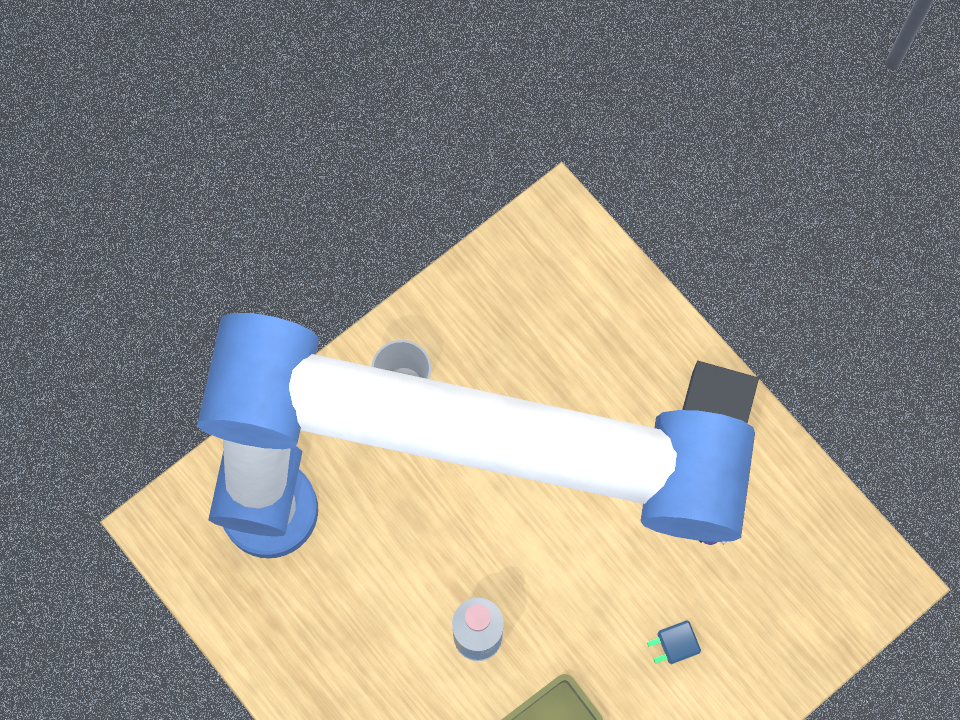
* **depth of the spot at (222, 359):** 1.60 m
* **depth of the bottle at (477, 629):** 2.05 m
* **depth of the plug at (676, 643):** 2.20 m
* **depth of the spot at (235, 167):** 3.24 m
